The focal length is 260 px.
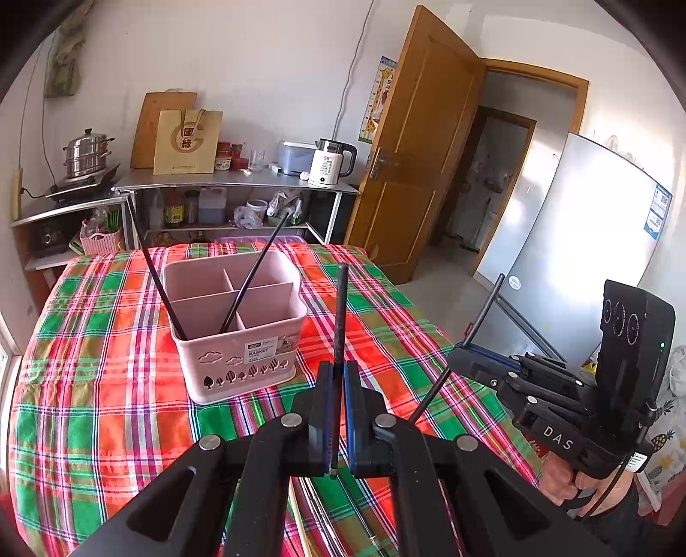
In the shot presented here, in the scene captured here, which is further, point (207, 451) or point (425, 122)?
point (425, 122)

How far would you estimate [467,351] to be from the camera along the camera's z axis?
0.526 feet

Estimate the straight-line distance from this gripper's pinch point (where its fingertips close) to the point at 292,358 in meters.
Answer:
0.200

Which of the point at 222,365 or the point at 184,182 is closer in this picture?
the point at 222,365

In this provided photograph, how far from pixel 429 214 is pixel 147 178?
1764 millimetres

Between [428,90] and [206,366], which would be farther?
[428,90]

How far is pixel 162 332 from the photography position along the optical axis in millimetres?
321

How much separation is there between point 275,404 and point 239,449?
0.806 feet

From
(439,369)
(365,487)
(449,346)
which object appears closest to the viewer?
(365,487)

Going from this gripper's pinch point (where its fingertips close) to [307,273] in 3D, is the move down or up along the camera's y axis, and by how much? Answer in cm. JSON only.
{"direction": "up", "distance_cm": 9.1}

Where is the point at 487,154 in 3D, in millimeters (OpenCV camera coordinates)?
(2019, -2000, 2796)

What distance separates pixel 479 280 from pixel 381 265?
1560 millimetres

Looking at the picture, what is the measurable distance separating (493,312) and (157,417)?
1131 mm

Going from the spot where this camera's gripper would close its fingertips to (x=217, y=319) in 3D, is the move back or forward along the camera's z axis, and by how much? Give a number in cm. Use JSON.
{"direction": "forward", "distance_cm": 13.2}

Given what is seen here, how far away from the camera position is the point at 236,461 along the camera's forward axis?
2.52 inches

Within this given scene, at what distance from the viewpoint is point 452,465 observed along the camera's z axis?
61 millimetres

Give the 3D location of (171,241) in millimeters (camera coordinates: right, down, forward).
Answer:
(-969, -335, 1264)

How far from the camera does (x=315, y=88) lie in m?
1.187

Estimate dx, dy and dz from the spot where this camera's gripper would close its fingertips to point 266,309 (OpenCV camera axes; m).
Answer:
(-0.085, -0.024, 0.168)

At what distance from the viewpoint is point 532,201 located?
1957mm

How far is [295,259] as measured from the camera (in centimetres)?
59.0

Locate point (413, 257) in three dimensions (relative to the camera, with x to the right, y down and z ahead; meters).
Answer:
(0.573, -0.331, 1.985)

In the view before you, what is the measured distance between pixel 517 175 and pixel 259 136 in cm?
244.2

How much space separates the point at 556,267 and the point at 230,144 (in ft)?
5.396

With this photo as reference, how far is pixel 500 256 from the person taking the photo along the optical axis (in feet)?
7.965

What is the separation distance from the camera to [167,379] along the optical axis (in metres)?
0.269

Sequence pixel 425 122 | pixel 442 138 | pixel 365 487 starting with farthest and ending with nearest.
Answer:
pixel 442 138 → pixel 425 122 → pixel 365 487
